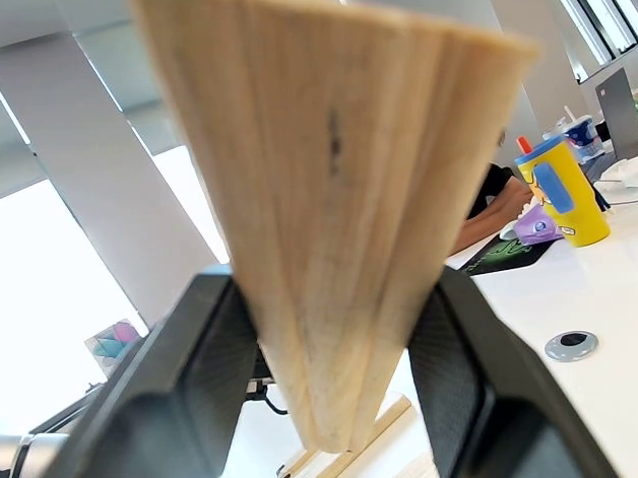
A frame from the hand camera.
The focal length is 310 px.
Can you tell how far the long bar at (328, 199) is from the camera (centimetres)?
Close to 5.7 centimetres.
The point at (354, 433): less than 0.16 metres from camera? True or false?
true
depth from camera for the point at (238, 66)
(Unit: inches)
It's roughly 1.8 inches from the lens.
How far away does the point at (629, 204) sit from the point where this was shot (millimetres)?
626 millimetres or so.
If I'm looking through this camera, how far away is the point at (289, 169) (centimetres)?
5.5 centimetres.
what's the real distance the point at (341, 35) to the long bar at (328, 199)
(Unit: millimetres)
Estimated: 25 millimetres.
